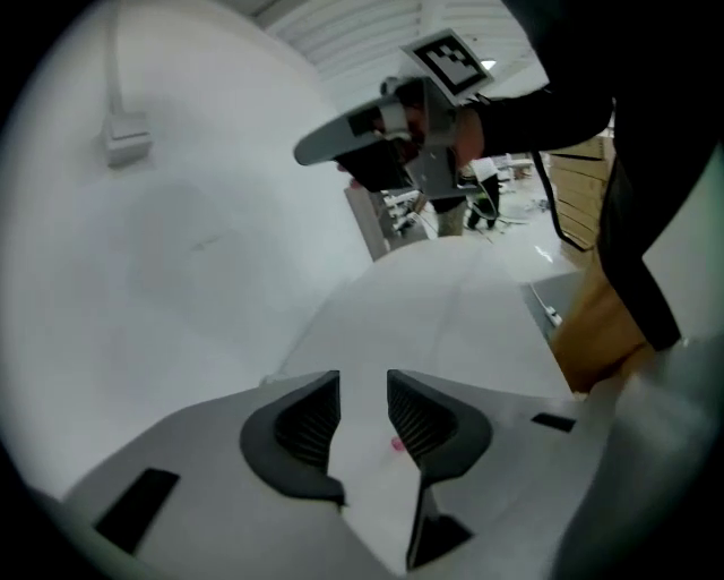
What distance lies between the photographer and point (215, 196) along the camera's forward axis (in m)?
0.269

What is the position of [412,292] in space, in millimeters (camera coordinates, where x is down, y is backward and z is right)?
(8, -404, 121)

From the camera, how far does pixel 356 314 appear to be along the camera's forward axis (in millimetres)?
425

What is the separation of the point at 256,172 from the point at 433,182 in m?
0.487

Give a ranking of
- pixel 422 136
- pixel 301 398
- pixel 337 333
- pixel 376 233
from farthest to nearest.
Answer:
pixel 376 233 > pixel 337 333 > pixel 422 136 > pixel 301 398

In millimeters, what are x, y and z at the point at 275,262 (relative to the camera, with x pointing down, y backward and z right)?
(-71, -416, -227)

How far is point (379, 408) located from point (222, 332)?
0.990ft

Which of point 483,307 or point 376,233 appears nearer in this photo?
point 483,307

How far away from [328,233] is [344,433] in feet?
2.278

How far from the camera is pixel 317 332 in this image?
0.422 metres

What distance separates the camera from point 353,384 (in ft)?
0.913

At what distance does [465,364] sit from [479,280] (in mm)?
207

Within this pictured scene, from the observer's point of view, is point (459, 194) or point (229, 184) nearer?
point (459, 194)

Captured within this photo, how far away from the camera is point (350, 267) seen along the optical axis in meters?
0.866

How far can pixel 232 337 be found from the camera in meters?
0.273

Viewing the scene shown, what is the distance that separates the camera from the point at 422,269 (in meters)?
0.461

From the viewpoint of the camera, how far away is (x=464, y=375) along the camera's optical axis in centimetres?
21.9

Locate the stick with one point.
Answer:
(398,444)
